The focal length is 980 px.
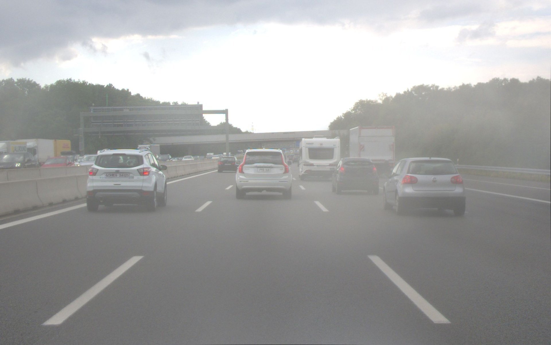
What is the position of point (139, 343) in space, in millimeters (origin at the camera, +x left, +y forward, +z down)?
(1087, 7979, 1408)

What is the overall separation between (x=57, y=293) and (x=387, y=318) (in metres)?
3.84

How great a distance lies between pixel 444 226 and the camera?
20934mm

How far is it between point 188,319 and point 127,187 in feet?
50.0

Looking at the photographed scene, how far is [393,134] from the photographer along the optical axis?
6672cm

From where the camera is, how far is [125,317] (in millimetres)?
9106

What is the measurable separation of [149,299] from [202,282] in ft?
5.07

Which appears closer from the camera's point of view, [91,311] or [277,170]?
[91,311]

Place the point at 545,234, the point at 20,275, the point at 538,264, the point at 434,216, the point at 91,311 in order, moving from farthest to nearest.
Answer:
1. the point at 434,216
2. the point at 545,234
3. the point at 538,264
4. the point at 20,275
5. the point at 91,311

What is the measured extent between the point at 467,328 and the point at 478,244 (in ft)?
27.9

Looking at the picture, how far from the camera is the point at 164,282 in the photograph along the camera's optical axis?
11784 millimetres

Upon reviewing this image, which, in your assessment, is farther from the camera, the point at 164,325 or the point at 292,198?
the point at 292,198

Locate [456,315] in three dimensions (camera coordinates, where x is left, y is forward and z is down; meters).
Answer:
(-1.76, 9.46, 1.40)

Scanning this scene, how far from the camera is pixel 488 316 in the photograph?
9.40 metres

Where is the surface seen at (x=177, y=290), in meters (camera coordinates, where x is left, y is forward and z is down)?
(1.09, 11.15, 1.37)

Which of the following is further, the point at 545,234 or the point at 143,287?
the point at 545,234

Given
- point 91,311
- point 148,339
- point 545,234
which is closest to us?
point 148,339

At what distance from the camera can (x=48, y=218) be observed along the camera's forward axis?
23442 millimetres

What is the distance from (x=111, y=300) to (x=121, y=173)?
46.2 feet

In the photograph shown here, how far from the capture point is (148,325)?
8880mm

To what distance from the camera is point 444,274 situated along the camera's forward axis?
1260 centimetres

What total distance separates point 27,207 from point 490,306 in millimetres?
18684

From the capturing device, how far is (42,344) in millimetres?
8057
